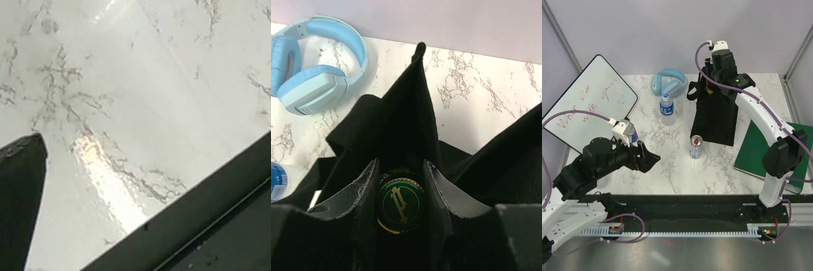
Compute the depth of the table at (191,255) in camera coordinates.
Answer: about 42.3 centimetres
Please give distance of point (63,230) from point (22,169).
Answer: about 26.8 centimetres
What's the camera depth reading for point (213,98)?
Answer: about 45.0 centimetres
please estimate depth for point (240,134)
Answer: about 45.5 centimetres
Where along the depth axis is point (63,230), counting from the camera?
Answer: about 39.7 centimetres
